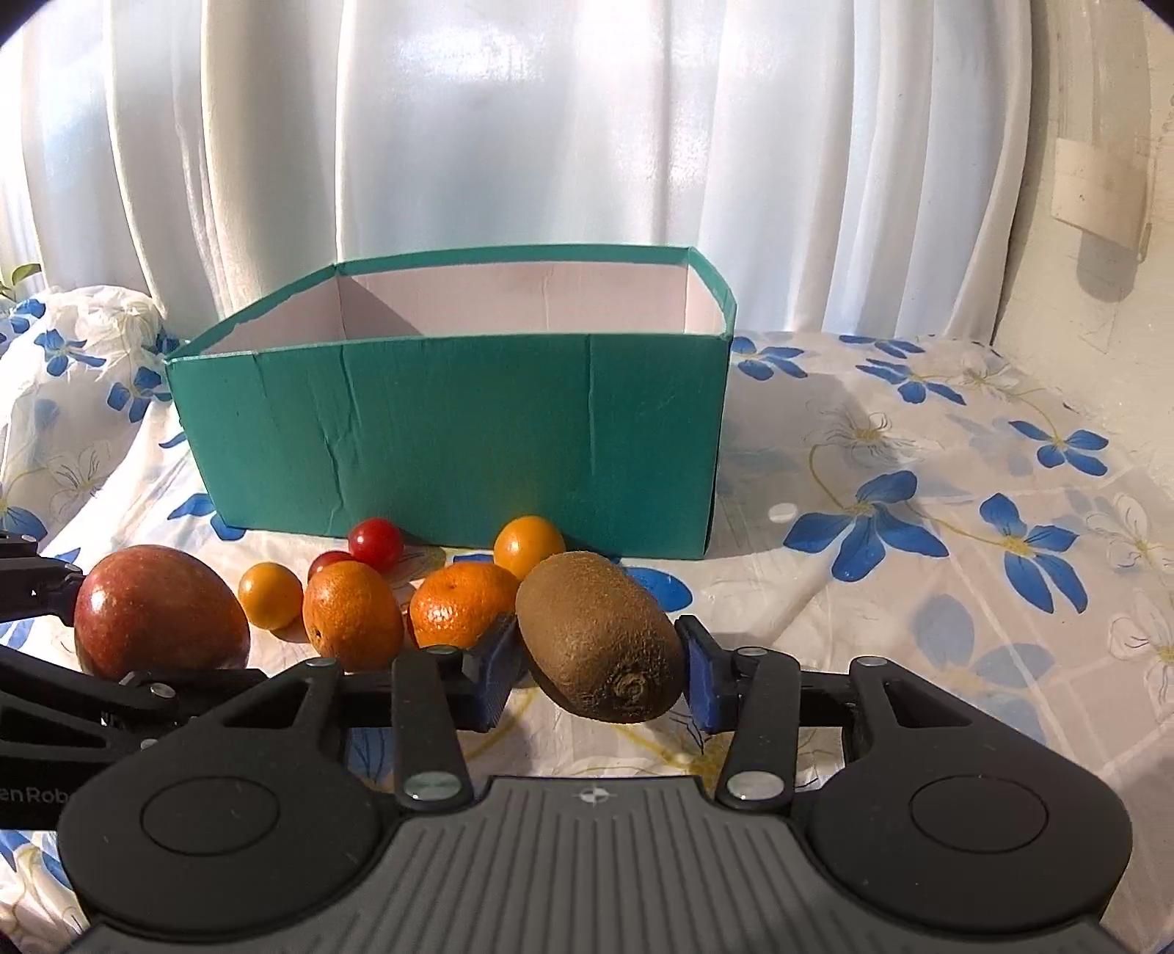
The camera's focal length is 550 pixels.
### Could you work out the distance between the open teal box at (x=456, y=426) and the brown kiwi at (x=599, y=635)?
0.132 m

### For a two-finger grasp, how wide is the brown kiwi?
0.032 m

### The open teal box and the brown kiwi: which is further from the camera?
the open teal box

